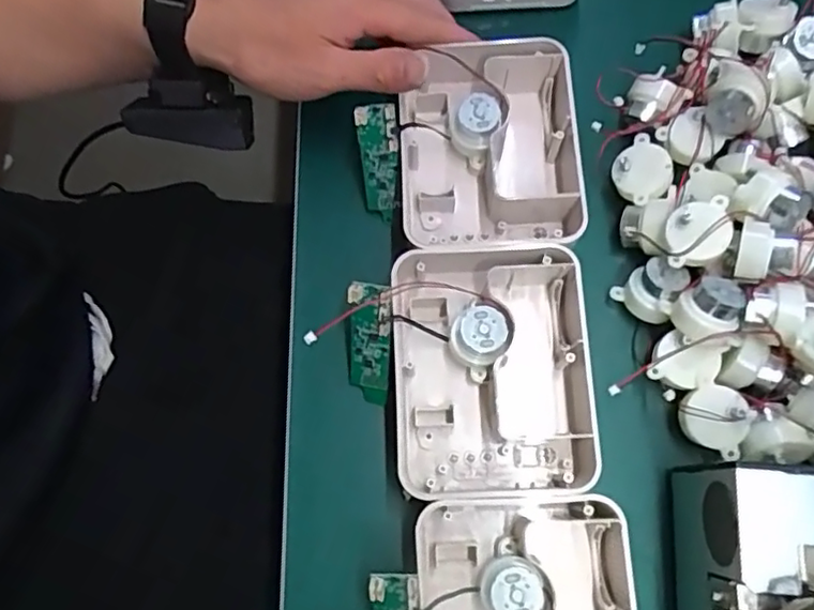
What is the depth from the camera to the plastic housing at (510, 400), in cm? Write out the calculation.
Edge pixels: (495, 247), (495, 495)
Actual span parallel to the image plane ~ 13.1 cm
Span in pixels = 495 - 247 = 248 px
Focal length ~ 650 px
Distance from the camera = focal length * actual span / span in pixels = 650 * 13.1 / 248 = 34.3 cm
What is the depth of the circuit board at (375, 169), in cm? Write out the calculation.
Edge pixels: (374, 103), (385, 220)
Actual span parallel to the image plane ~ 6.8 cm
Span in pixels = sqrt((385 - 374)**2 + (220 - 103)**2) = 118 px
Distance from the camera = focal length * actual span / span in pixels = 650 * 6.8 / 118 = 37.5 cm
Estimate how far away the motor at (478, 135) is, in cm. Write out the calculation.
Edge pixels: (497, 100), (468, 165)
Actual span parallel to the image plane ~ 4.2 cm
Span in pixels = sqrt((497 - 468)**2 + (165 - 100)**2) = 71 px
Distance from the camera = focal length * actual span / span in pixels = 650 * 4.2 / 71 = 38.5 cm
